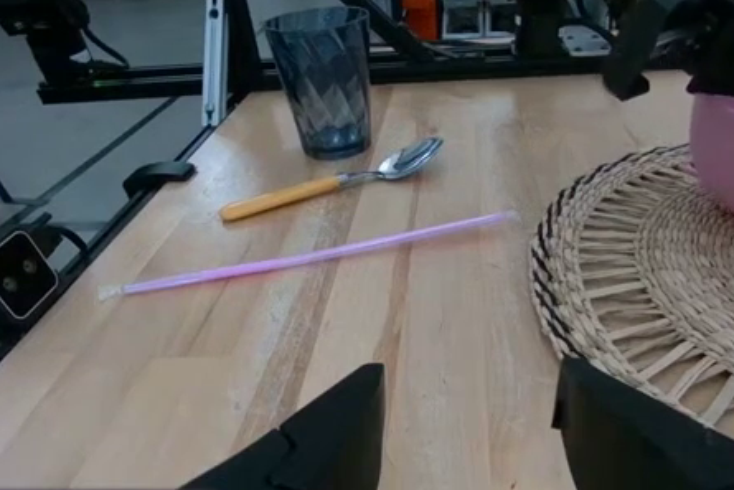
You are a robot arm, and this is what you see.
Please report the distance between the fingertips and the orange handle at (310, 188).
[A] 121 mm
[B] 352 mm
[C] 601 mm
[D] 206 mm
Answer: B
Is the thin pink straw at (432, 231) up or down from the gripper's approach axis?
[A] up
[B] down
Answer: B
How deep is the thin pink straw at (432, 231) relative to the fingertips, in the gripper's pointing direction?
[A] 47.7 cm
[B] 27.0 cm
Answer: B
